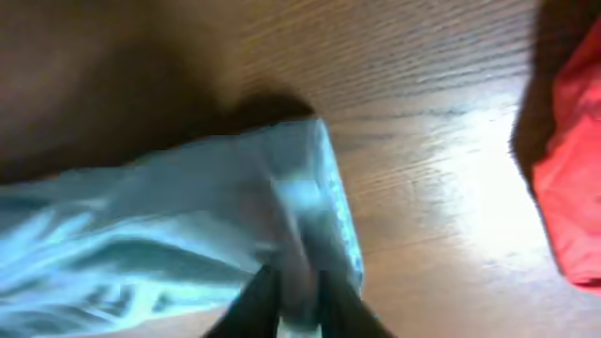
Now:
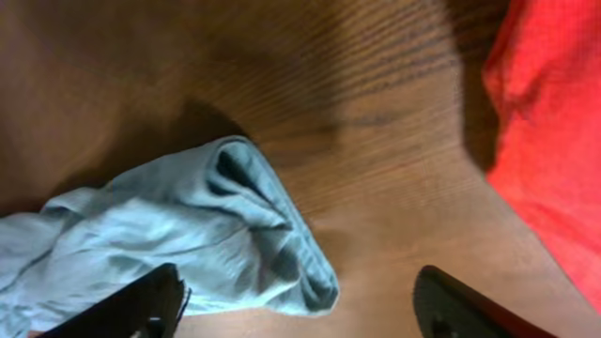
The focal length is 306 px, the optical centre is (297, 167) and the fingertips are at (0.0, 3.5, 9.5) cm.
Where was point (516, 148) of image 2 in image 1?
[571, 145]
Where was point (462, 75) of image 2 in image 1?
[530, 83]
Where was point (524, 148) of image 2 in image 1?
[579, 146]
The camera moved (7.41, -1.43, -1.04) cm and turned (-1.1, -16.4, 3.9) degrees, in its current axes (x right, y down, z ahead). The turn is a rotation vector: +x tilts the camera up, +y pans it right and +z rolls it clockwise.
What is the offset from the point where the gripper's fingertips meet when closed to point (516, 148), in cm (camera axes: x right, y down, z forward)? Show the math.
In image 1: (571, 145)
Lens distortion: small
With the camera's turn undone = (571, 145) rotated by (1.1, 16.4, -3.9) degrees = (789, 98)
Shift in x = 789 - 516 = 273 px
Pixels from centre = 789 - 297 = 492 px
Depth = (focal length * move right - pixels from centre * move ahead) / shift = (306 * 7.41 - 492 * (-1.04)) / 273 = (2267.46 - (-511.68)) / 273 = 2779.14 / 273 = 10.2 cm
Right of the camera = (x - centre x) * depth / focal length = (516 - 297) * 10.2 / 306 = 7.3 cm
Down from the camera = (y - centre y) * depth / focal length = (148 - 167) * 10.2 / 306 = -0.6 cm
Offset = (right, down, depth) - fingertips = (7.3, -0.6, 10.2) - (0.0, 3.5, 9.5) = (7.3, -4.1, 0.7) cm
Between the fingers? no
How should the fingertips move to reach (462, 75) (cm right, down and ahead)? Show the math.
In image 1: (530, 83)
Lens distortion: small
With the camera's turn undone = (530, 83) rotated by (1.1, 16.4, -3.9) degrees = (706, 22)
Shift in x = 706 - 462 = 244 px
Pixels from centre = 706 - 297 = 409 px
Depth = (focal length * move right - pixels from centre * move ahead) / shift = (306 * 7.41 - 409 * (-1.04)) / 244 = (2267.46 - (-425.36)) / 244 = 2692.82 / 244 = 11.0 cm
Right of the camera = (x - centre x) * depth / focal length = (462 - 297) * 11.0 / 306 = 5.9 cm
Down from the camera = (y - centre y) * depth / focal length = (75 - 167) * 11.0 / 306 = -3.3 cm
Offset = (right, down, depth) - fingertips = (5.9, -3.3, 11.0) - (0.0, 3.5, 9.5) = (5.9, -6.8, 1.5) cm
Between the fingers? no
